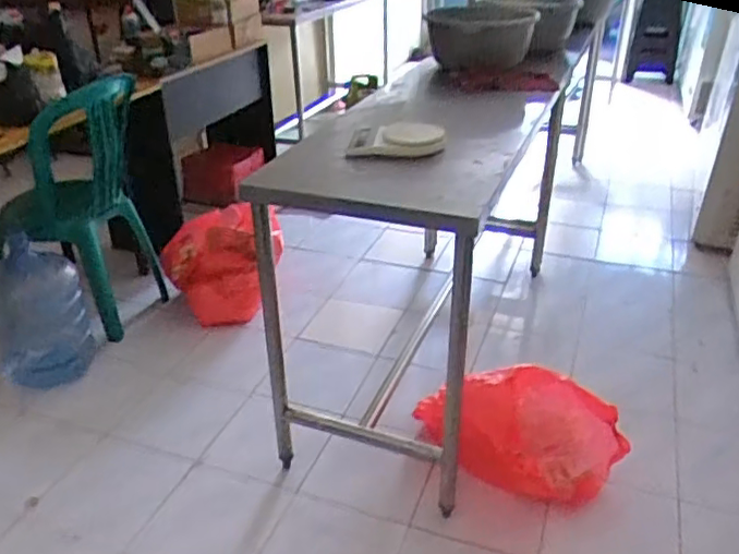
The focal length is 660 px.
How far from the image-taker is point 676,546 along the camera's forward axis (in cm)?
156.9

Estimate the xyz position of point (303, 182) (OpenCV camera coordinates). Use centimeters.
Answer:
(-12.6, -18.0, 126.1)

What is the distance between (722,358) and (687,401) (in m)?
0.218

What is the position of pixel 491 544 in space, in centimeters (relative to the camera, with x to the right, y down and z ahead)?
(28.2, 62.0, 153.1)

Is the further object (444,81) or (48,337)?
(444,81)

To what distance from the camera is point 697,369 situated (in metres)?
2.181

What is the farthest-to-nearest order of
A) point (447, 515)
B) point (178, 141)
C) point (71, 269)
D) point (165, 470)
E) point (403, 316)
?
point (178, 141)
point (403, 316)
point (71, 269)
point (165, 470)
point (447, 515)

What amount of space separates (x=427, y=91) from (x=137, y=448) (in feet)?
4.861

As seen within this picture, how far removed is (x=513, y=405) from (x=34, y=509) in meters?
1.201

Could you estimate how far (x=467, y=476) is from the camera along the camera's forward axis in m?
1.584

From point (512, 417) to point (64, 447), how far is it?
47.16 inches

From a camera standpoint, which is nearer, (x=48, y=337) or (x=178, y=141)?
(x=48, y=337)

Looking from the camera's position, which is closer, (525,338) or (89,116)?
(89,116)

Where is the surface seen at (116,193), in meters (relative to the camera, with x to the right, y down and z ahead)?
(-0.845, -0.278, 2.203)

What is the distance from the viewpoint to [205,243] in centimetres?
225.6

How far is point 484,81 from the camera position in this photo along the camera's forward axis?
2.152 meters

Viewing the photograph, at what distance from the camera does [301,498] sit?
62.39 inches

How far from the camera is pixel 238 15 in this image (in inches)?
102.58

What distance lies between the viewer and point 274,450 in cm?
174.9

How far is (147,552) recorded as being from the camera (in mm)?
1438

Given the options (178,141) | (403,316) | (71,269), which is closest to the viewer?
(71,269)

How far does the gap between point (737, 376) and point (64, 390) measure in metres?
2.081

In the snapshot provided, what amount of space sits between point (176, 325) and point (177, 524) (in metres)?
0.864
